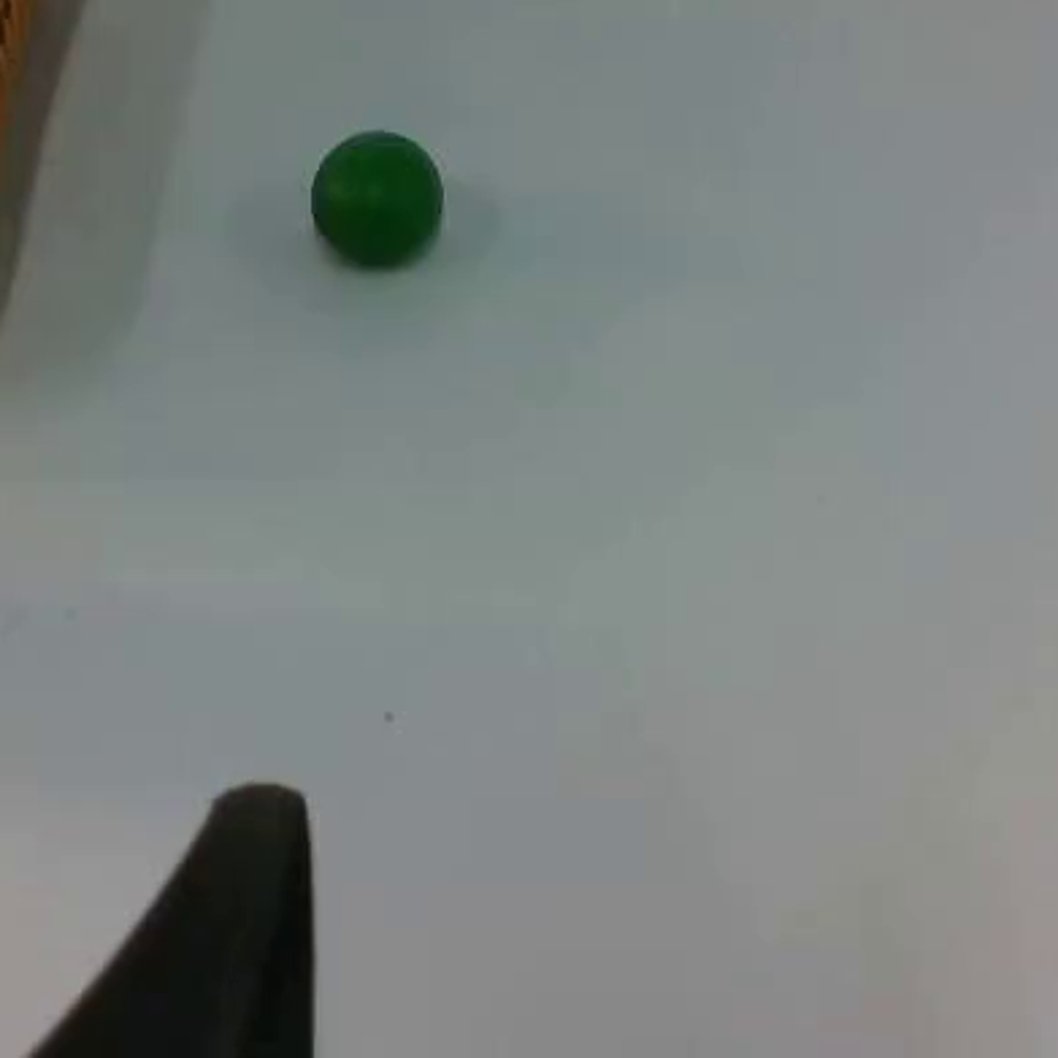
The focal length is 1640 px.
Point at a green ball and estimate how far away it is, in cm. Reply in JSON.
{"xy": [374, 185], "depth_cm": 53.3}
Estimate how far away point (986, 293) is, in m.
0.547
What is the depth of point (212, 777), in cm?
44.1
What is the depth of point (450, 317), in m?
0.547
